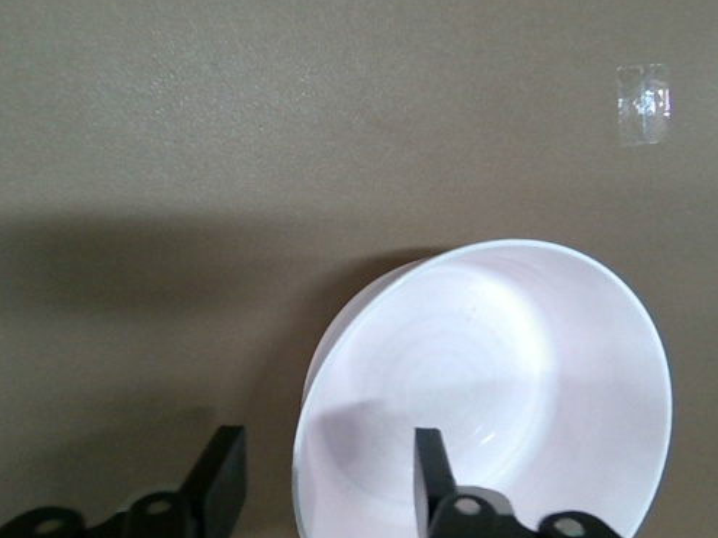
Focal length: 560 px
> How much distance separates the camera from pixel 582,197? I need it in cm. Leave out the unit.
20
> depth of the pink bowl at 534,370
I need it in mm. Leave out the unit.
212
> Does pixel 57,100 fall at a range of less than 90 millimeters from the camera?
nope
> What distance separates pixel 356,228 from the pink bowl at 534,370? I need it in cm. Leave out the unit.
9
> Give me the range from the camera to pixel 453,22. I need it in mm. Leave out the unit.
178
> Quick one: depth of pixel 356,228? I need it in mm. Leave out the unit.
182
